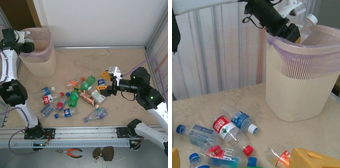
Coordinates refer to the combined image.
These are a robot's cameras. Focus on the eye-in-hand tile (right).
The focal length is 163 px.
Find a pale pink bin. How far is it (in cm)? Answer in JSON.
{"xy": [304, 77], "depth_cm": 49.3}
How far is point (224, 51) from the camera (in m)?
0.782
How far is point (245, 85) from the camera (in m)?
0.926
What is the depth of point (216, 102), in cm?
74.8
